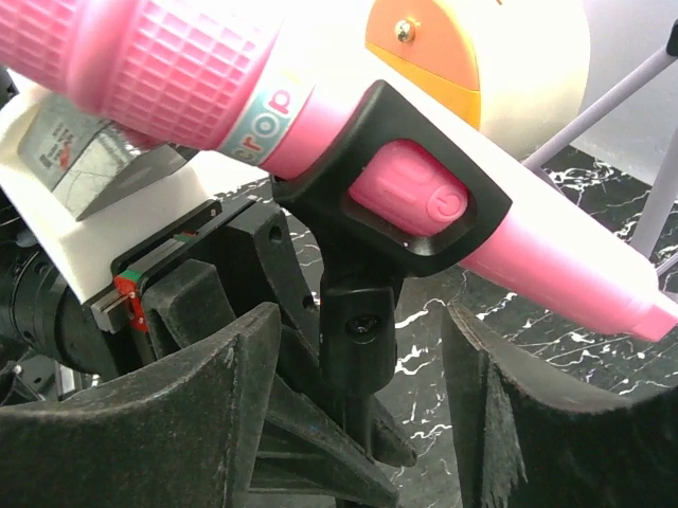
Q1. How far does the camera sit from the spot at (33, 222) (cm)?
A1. 12.7 cm

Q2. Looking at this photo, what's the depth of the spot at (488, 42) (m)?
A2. 0.432 m

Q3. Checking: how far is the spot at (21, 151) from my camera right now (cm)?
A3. 12.7 cm

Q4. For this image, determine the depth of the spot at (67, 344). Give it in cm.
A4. 18.7 cm

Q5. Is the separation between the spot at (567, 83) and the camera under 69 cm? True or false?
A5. True

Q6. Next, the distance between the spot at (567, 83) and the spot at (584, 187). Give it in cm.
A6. 16.3 cm

